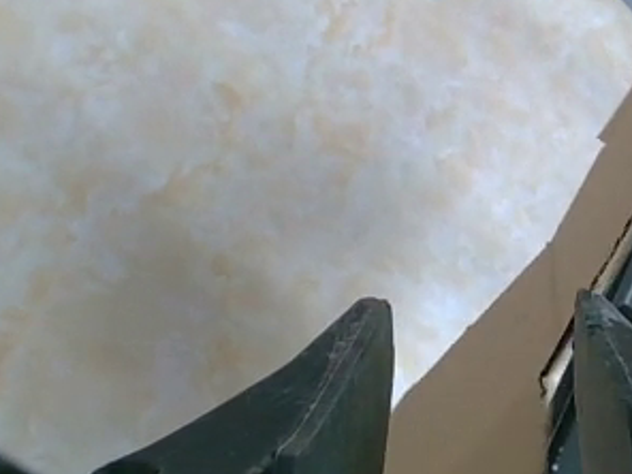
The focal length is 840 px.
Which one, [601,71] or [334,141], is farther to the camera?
[601,71]

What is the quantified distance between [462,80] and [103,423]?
35.7 centimetres

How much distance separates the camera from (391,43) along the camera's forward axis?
0.599m

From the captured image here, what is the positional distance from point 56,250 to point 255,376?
115mm

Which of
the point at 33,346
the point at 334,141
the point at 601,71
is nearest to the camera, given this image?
the point at 33,346

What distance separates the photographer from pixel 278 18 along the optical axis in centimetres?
56.1

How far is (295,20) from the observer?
567 millimetres

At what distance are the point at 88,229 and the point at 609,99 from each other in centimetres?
45.6

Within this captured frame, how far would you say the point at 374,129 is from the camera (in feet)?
1.825

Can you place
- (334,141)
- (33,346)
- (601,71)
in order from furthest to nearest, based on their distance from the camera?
(601,71) > (334,141) > (33,346)

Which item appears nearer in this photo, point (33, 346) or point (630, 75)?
point (33, 346)

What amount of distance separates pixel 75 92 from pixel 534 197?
1.036 feet

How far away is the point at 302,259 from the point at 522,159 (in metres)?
0.213

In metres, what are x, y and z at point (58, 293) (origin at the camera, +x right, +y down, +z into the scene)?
(-0.119, 0.026, 0.423)

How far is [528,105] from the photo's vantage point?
63.8 centimetres

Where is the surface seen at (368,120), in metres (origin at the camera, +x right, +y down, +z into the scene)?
(0.036, -0.077, 0.556)

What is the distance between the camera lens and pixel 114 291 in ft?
1.425

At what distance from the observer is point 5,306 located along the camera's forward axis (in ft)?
1.347

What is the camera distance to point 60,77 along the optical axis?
1.550 feet

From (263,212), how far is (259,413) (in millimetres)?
398

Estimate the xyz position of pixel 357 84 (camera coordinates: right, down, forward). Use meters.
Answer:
(0.029, -0.103, 0.567)

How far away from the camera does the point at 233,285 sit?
18.23 inches
